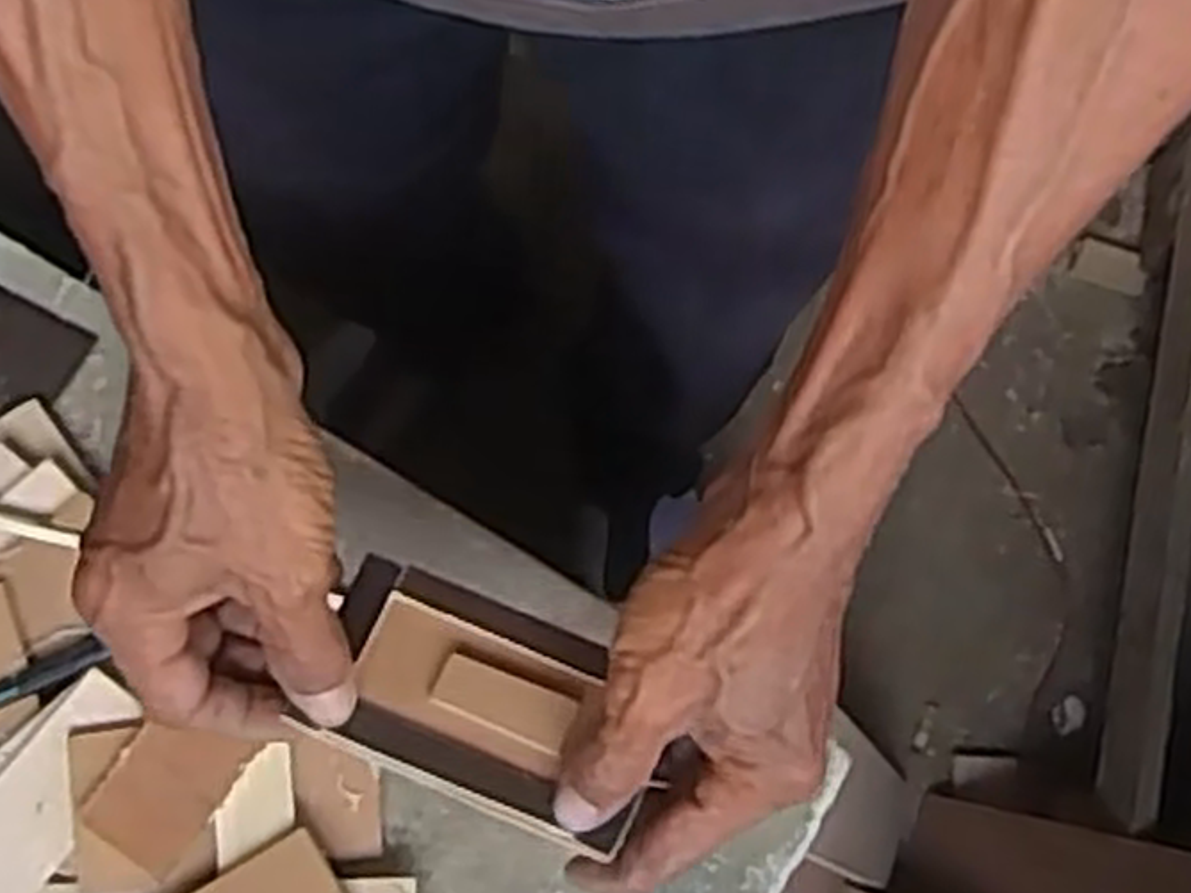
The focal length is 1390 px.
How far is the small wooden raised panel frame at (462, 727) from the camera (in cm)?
44.5
